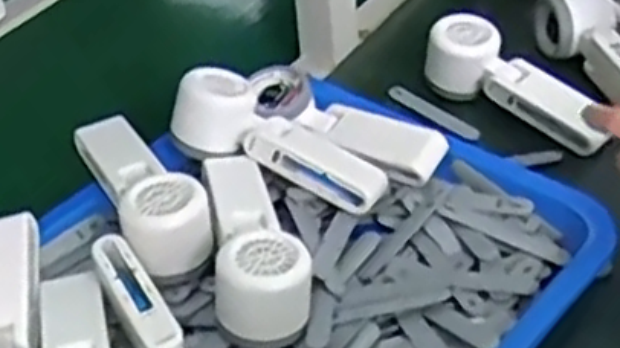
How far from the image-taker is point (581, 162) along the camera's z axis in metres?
0.74

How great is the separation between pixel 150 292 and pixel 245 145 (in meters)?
0.16

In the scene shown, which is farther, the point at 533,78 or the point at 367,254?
the point at 533,78

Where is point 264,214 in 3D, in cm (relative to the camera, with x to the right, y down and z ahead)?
(-3.0, 2.7, 63.0)

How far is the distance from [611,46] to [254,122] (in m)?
0.31

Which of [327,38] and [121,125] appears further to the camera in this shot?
[327,38]

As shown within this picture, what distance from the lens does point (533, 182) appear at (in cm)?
66.5

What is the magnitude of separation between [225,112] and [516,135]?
0.819 ft

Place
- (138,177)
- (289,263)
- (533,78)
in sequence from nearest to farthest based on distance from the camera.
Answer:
(289,263) < (138,177) < (533,78)

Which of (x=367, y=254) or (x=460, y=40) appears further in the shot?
(x=460, y=40)

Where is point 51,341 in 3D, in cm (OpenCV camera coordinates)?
(-15.3, 9.9, 55.4)

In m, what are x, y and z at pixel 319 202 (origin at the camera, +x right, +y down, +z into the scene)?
(0.007, 0.020, 0.675)

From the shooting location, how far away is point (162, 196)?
610mm

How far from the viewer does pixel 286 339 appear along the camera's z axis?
1.902 ft

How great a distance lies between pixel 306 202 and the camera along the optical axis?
0.67 metres

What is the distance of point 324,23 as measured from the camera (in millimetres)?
833

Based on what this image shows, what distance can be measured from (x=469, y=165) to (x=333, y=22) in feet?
0.70

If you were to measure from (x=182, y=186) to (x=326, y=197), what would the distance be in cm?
11.0

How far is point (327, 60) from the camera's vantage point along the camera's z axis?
85.6cm

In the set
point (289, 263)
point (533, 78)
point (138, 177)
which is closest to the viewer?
point (289, 263)

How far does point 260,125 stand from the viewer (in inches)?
27.18

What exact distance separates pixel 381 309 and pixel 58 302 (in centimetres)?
20.4

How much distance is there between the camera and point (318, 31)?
84.5cm
